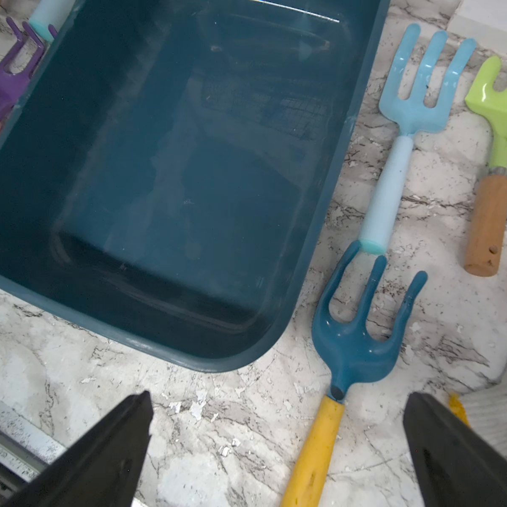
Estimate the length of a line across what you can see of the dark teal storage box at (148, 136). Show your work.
Physical size ≈ 24.4 cm
Edges: (23, 95), (331, 198)
Apparent size = √((331 - 23)² + (198 - 95)²) = 325 px
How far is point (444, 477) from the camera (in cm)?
7.8
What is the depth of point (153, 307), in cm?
23.5
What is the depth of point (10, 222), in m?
0.221
